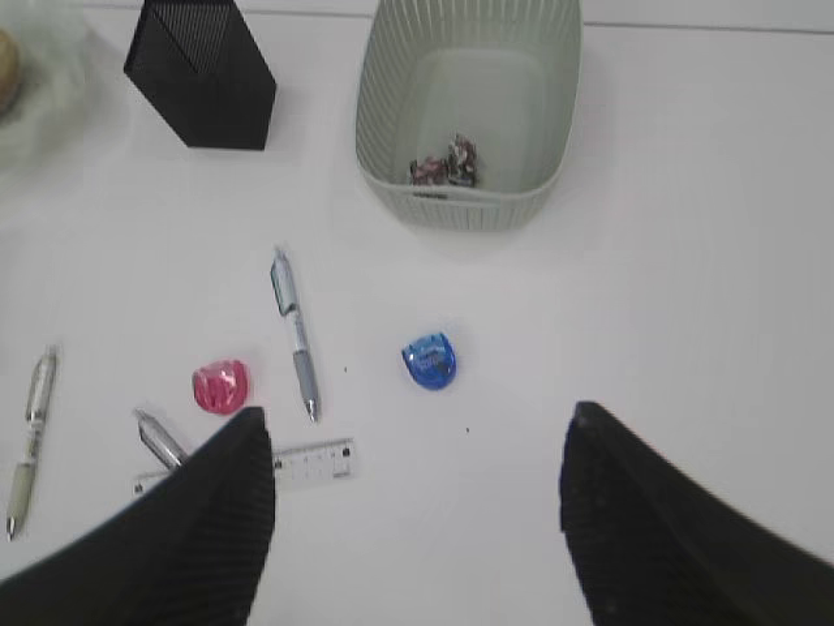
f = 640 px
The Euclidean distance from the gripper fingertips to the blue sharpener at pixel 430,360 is 35 centimetres.
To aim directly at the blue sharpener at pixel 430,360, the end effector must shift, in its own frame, down.
